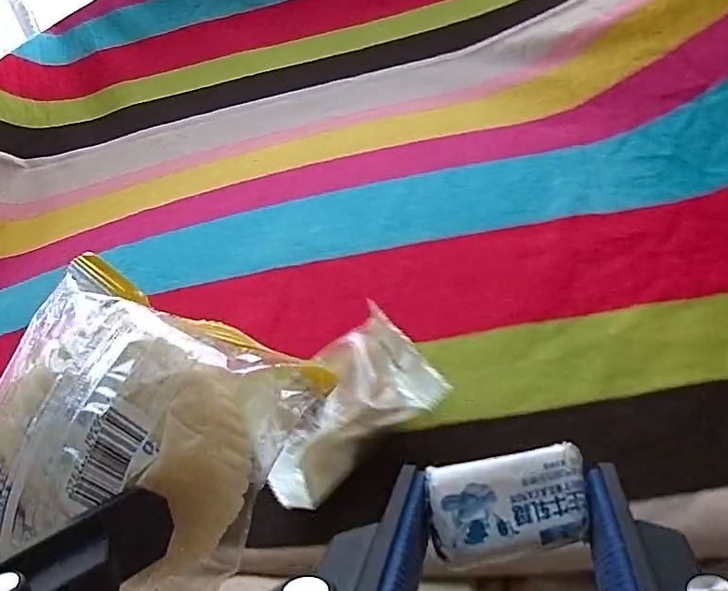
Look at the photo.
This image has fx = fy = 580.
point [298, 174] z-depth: 391 millimeters
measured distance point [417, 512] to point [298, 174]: 317 millimeters
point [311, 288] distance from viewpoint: 297 millimeters
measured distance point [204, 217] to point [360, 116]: 137 millimeters
